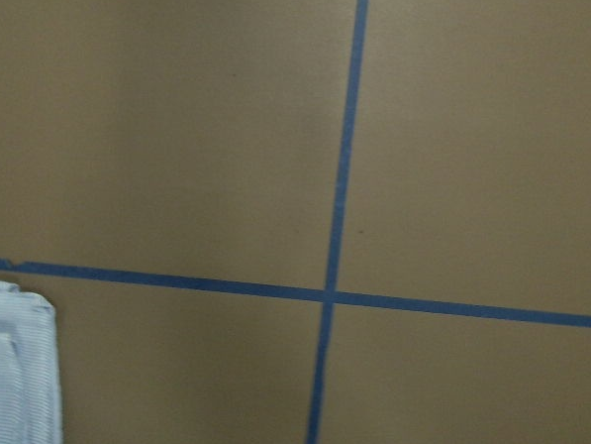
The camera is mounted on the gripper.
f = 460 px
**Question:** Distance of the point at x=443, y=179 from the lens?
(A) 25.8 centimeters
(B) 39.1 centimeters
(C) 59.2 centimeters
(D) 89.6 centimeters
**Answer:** (B) 39.1 centimeters

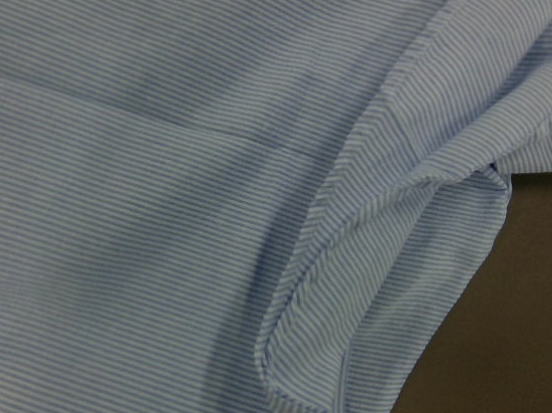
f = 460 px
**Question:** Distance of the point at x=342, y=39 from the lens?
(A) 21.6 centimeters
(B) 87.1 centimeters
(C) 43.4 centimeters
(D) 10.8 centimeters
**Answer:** (A) 21.6 centimeters

